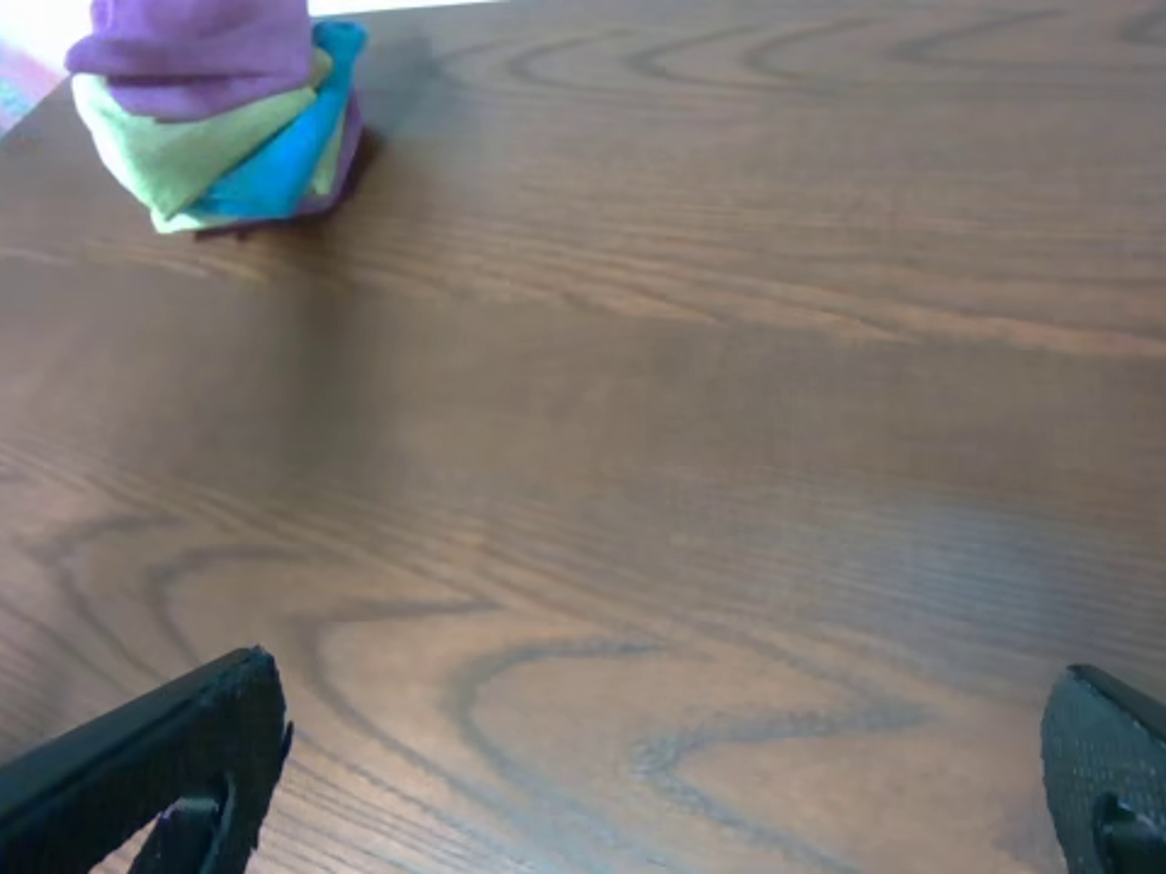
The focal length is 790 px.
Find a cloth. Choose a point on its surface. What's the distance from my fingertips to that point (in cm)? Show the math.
Where the fingertips would meet: pixel (656, 722), depth ≈ 9.5 cm
Cloth: pixel (193, 57), depth ≈ 52.1 cm
Forward = object depth − fingertip depth = 52.1 − 9.5 = 42.6 cm
Right of the fingertips ≈ -31.0 cm
Down from the fingertips ≈ -28.6 cm
Total distance = √(forward² + right² + down²) = √(42.6² + (-31.0)² + (-28.6)²) = 59.9 cm
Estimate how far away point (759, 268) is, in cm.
44.9
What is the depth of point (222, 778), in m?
0.084
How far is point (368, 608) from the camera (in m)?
0.390
